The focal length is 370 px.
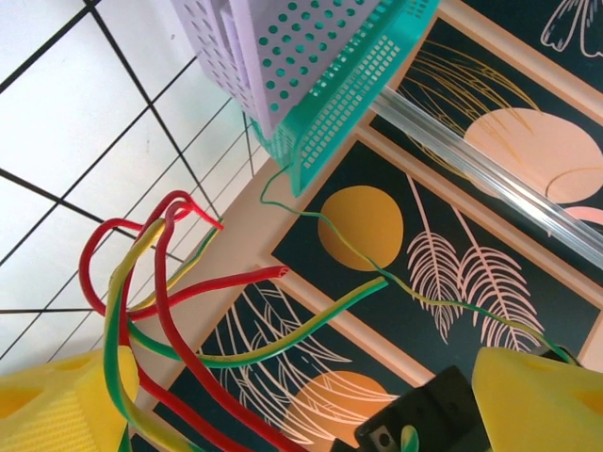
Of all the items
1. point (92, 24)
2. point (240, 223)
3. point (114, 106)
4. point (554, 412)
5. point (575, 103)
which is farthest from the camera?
point (240, 223)

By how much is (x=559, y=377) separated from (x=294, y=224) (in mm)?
680

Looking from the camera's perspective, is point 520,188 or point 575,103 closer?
point 575,103

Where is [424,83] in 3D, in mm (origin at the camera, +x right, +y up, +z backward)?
(240, 279, -713)

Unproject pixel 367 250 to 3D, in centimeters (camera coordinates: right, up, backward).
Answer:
(13.7, -4.4, -75.2)

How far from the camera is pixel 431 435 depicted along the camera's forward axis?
0.617ft

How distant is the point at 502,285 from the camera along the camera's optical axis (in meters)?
0.752

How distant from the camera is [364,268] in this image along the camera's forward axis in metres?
0.744

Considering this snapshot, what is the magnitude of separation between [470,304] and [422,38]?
1.663 feet

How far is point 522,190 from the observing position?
767mm

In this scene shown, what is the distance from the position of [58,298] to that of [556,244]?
876 mm

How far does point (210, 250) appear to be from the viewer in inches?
28.35

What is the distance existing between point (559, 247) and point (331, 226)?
0.482m

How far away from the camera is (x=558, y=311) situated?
0.747 metres

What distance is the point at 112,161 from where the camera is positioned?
0.977 feet

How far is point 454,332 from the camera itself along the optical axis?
28.59 inches

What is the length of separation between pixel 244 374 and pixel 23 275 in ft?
1.553

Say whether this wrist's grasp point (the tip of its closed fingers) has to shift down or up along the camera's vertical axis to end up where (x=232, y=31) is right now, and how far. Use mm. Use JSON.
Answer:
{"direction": "up", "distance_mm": 132}

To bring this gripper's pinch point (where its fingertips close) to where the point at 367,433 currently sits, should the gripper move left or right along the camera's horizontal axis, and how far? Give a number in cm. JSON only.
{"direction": "right", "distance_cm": 3.4}

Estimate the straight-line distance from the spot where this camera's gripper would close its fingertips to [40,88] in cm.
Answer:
21.0

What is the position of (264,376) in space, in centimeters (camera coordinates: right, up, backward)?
(-6.6, -27.4, -68.8)

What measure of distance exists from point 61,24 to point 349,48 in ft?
0.771

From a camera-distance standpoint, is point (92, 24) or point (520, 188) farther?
point (520, 188)

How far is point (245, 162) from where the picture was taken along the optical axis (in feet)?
1.969

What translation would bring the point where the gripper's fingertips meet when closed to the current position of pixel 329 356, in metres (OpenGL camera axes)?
(0.055, -0.208, -0.610)

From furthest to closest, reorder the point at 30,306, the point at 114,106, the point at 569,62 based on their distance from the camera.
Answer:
the point at 569,62 → the point at 30,306 → the point at 114,106
